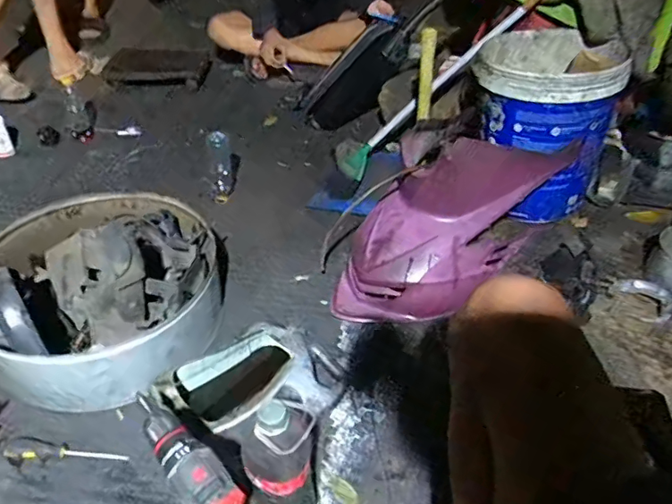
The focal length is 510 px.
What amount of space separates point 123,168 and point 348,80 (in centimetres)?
68.9

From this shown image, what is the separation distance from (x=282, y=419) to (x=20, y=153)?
1352 millimetres

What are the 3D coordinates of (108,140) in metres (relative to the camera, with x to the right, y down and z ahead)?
(-0.685, -0.335, 1.521)

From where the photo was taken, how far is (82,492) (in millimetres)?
759

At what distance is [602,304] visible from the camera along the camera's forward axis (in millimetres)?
1000

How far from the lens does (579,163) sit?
1.102 meters

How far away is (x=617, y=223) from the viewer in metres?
1.190

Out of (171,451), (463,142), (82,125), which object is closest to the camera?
(171,451)

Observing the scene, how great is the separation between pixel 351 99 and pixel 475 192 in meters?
0.677

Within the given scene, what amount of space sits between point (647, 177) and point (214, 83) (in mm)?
1429

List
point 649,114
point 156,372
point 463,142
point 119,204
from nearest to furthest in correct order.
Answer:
point 156,372, point 463,142, point 119,204, point 649,114

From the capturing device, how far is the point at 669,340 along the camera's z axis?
0.937 meters

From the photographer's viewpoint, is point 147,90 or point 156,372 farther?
point 147,90

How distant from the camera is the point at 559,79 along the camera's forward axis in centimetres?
95.3

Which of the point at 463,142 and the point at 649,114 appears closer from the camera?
the point at 463,142

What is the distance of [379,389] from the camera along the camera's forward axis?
0.904 m

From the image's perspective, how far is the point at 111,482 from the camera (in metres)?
0.772

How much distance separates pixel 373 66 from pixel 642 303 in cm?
88.0

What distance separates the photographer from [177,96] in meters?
1.867

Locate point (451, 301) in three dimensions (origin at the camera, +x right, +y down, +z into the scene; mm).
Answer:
(225, 96, 981)

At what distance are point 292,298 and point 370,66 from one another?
2.349ft

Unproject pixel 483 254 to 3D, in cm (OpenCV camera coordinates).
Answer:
(28.9, 0.4, 99.5)
